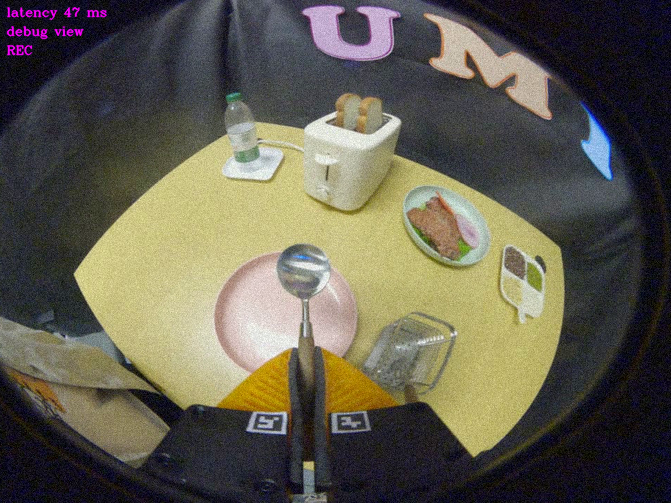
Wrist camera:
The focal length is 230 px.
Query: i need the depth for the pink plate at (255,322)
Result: 30.6 centimetres
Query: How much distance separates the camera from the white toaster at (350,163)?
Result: 32.5 centimetres
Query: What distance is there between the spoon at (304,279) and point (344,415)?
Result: 11.0 centimetres
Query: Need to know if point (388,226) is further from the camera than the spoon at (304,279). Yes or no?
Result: Yes
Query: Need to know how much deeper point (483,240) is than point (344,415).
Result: 34.3 centimetres
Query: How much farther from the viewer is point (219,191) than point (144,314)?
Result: 17.1 centimetres
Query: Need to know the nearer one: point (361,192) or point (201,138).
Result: Point (361,192)
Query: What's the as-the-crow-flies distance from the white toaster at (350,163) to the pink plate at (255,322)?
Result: 30.7 centimetres
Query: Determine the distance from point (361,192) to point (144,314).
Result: 46.8 centimetres
